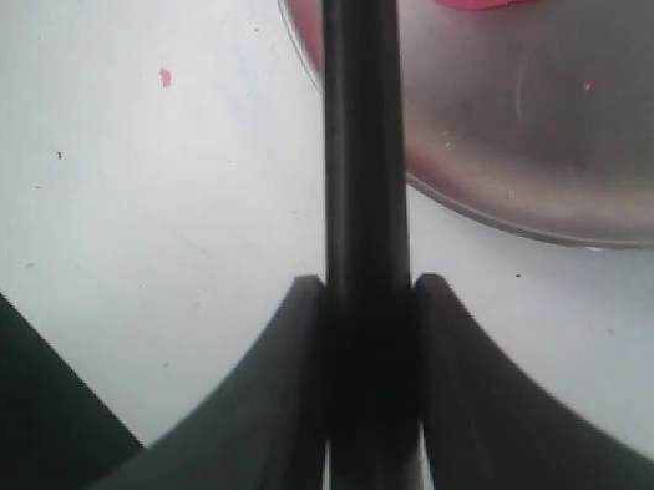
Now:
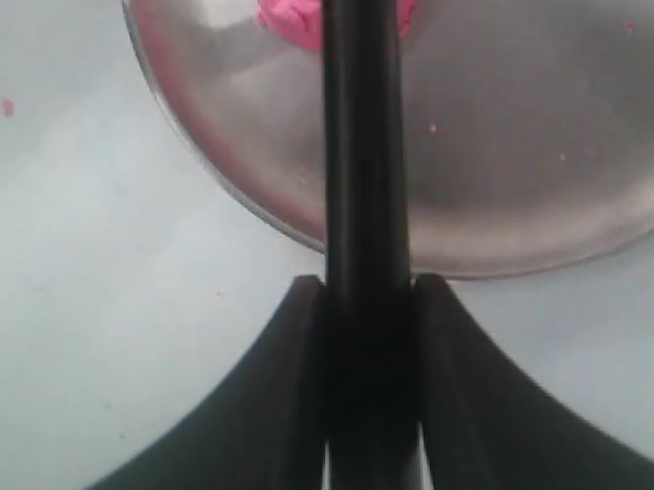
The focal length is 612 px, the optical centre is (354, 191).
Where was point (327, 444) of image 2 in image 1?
on the gripper
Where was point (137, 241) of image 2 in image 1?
[282, 202]
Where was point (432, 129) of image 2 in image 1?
[586, 87]
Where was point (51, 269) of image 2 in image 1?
[205, 228]
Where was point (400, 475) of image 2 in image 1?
on the gripper
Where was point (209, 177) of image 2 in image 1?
hidden
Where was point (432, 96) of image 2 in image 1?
[586, 53]
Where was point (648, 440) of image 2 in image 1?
out of view
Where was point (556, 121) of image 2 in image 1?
out of view
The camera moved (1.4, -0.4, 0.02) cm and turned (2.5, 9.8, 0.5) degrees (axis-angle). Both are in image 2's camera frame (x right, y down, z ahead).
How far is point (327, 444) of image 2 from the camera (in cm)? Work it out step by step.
In image 1: it moves with the camera, so can't triangulate
Depth by eye: about 6.9 cm
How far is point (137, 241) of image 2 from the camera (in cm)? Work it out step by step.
In image 1: (282, 202)
Lens distortion: small
Corrected for the turn = (282, 202) rotated by (-2.5, -9.8, -0.5) degrees = (173, 231)
Parallax in x = 173 - 137 = 36 px
Pixels from centre = 173 - 354 = -181 px
Depth = (focal length * move right - pixels from centre * move ahead) / parallax = (612 * 1.4 - (-181) * 0.02) / 36 = (856.8 - (-3.62)) / 36 = 860.42 / 36 = 23.9 cm
